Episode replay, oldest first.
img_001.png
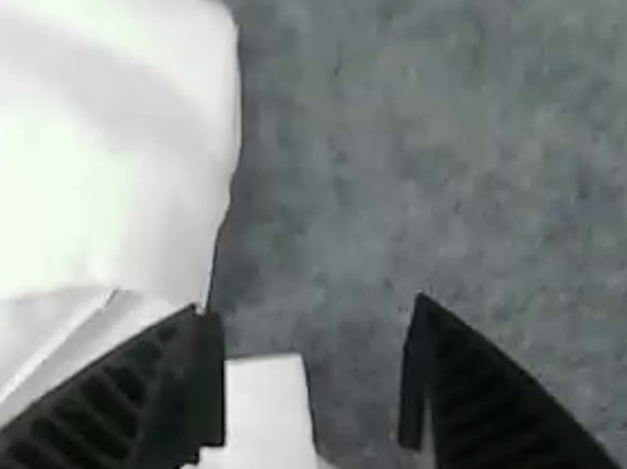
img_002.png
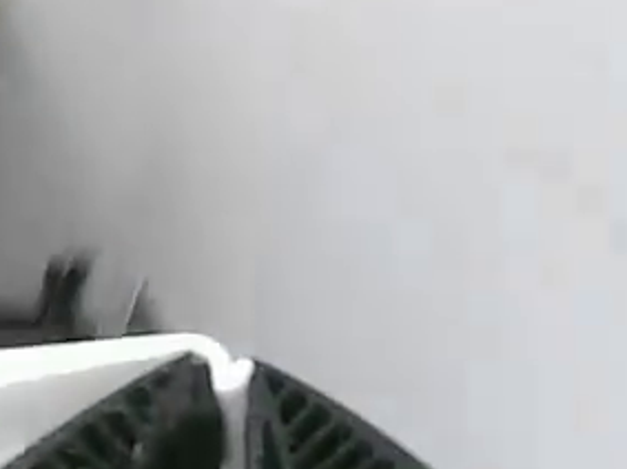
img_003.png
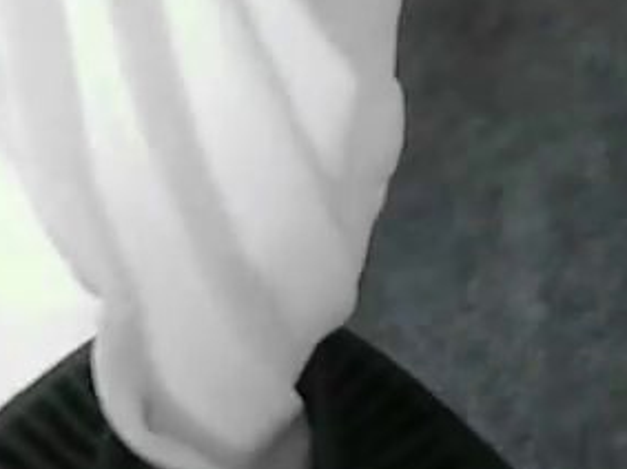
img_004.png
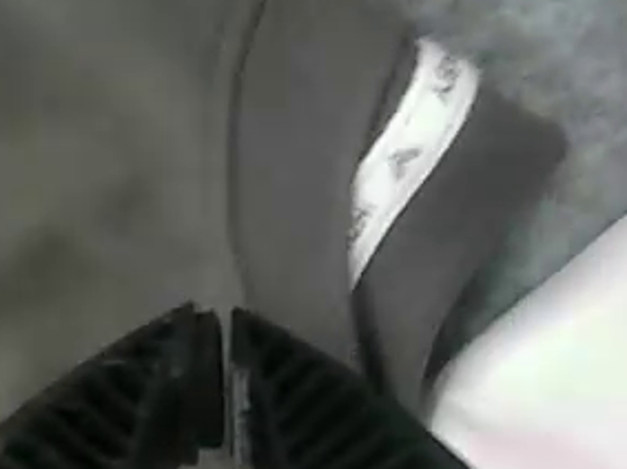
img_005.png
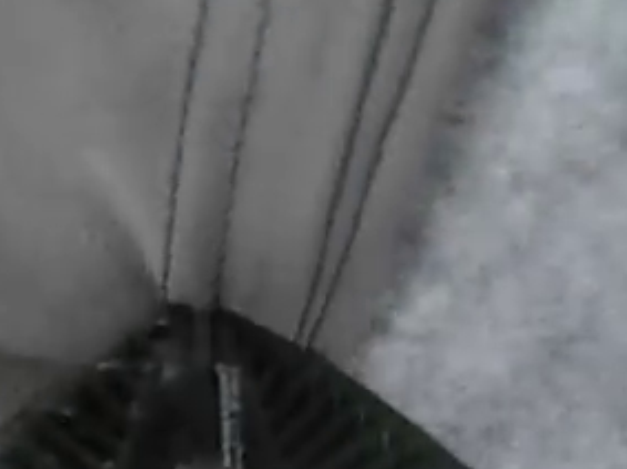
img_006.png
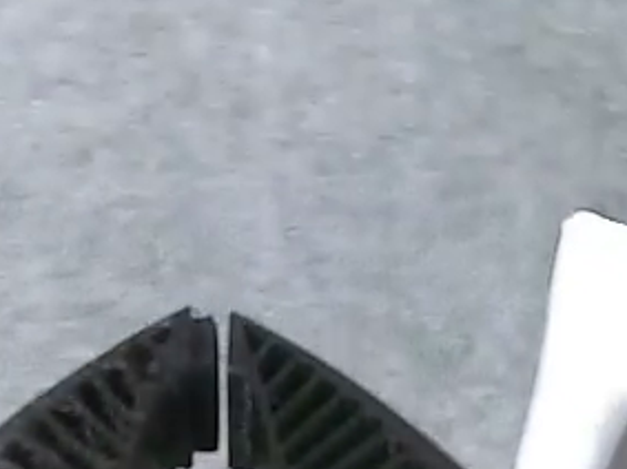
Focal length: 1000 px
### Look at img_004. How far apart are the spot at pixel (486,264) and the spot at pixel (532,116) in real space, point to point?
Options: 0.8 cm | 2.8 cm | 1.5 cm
2.8 cm

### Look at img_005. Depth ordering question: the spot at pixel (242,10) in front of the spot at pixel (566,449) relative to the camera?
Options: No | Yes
Yes

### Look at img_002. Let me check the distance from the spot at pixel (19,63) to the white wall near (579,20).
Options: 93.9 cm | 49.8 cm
93.9 cm

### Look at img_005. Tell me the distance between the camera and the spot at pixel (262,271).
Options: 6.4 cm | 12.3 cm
12.3 cm

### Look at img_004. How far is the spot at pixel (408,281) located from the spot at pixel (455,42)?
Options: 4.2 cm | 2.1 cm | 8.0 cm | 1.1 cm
4.2 cm

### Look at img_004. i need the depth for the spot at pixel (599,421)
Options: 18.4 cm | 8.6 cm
18.4 cm

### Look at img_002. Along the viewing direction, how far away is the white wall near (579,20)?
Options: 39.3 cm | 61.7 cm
61.7 cm

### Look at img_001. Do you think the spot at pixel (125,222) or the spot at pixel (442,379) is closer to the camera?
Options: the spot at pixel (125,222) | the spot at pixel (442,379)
the spot at pixel (442,379)

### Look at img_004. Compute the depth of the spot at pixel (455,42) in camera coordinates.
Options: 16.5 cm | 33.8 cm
16.5 cm

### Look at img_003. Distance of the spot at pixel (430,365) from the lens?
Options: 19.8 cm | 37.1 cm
19.8 cm

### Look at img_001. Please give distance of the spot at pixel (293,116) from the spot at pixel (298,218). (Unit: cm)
2.2 cm.

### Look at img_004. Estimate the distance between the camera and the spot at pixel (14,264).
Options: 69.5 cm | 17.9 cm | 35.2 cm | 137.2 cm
17.9 cm

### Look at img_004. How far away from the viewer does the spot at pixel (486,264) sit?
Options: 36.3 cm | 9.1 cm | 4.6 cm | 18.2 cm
18.2 cm

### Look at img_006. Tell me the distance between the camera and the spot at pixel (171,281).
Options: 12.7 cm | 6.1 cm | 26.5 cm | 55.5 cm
26.5 cm

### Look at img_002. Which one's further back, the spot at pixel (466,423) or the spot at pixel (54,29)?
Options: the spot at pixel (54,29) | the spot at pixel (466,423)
the spot at pixel (54,29)

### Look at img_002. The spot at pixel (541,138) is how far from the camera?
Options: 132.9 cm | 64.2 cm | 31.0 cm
64.2 cm

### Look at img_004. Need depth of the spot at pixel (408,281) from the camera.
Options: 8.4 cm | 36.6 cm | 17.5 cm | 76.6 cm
17.5 cm

